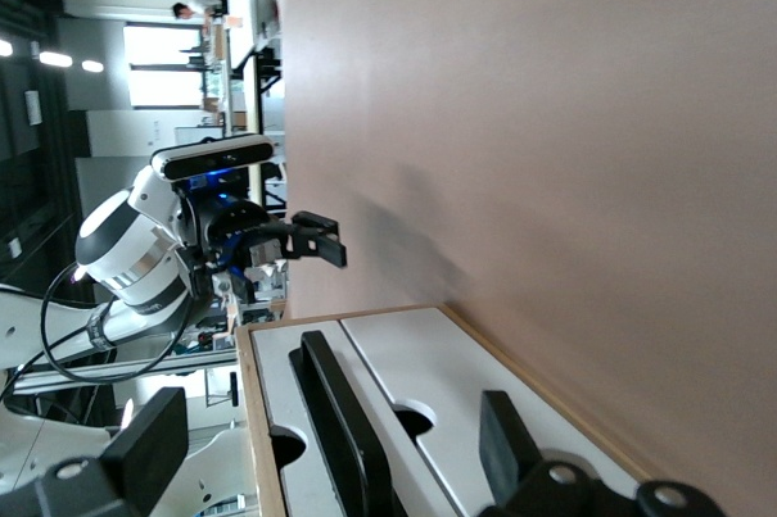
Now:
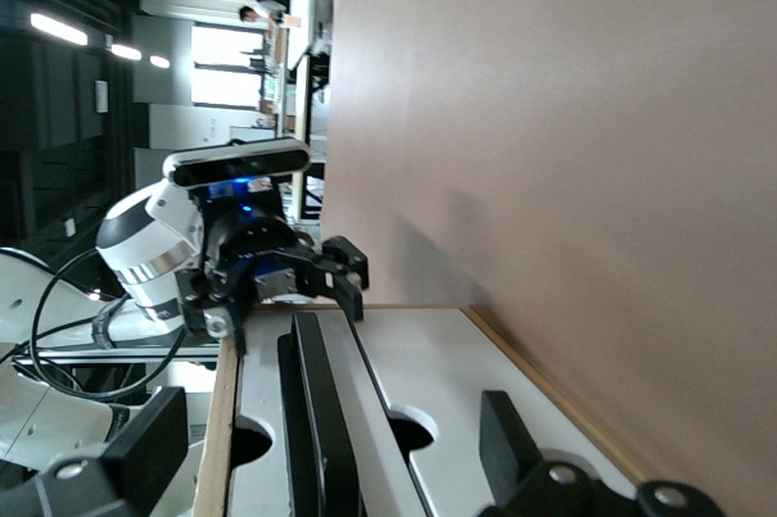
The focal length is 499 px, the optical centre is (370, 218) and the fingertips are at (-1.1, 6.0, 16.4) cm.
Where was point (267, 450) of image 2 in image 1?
[304, 451]
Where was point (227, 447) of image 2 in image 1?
[271, 452]
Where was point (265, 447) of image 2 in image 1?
[301, 449]
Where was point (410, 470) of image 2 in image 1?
[419, 451]
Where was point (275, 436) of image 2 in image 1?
[307, 439]
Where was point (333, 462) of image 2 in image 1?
[368, 453]
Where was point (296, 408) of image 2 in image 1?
[321, 415]
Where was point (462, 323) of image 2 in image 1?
[442, 322]
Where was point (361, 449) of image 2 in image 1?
[383, 441]
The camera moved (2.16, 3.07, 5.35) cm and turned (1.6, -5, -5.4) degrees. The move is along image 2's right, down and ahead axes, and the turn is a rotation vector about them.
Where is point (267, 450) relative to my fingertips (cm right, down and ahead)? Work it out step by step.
Same point in image 1: (304, 451)
Lens distortion: small
Without the rotation = (304, 451) rotated by (-1.6, 5, 5.4) degrees = (325, 461)
Shift in x = 325 - 267 = 58 px
Pixels from centre = 325 - 370 = -45 px
Depth = (focal length * move right - pixels from centre * move ahead) / shift = (499 * 2.16 - (-45) * 5.35) / 58 = (1077.84 - (-240.75)) / 58 = 1318.59 / 58 = 22.7 cm
Right of the camera = (x - centre x) * depth / focal length = (267 - 370) * 22.7 / 499 = -4.7 cm
Down from the camera = (y - centre y) * depth / focal length = (450 - 218) * 22.7 / 499 = 10.6 cm
From the fingertips = (right, down, depth) - fingertips = (-4.7, 10.6, 22.7) - (-1.1, 6.0, 16.4) = (-3.6, 4.6, 6.3) cm
Between the fingers? no
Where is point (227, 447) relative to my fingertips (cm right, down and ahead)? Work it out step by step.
Same point in image 1: (271, 452)
Lens distortion: small
Without the rotation = (271, 452) rotated by (-1.6, 5, 5.4) degrees = (292, 457)
Shift in x = 292 - 227 = 65 px
Pixels from centre = 292 - 370 = -78 px
Depth = (focal length * move right - pixels from centre * move ahead) / shift = (499 * 2.16 - (-78) * 5.35) / 65 = (1077.84 - (-417.3)) / 65 = 1495.14 / 65 = 23.0 cm
Right of the camera = (x - centre x) * depth / focal length = (227 - 370) * 23.0 / 499 = -6.6 cm
Down from the camera = (y - centre y) * depth / focal length = (447 - 218) * 23.0 / 499 = 10.6 cm
From the fingertips = (right, down, depth) - fingertips = (-6.6, 10.6, 23.0) - (-1.1, 6.0, 16.4) = (-5.5, 4.6, 6.6) cm
Between the fingers? no
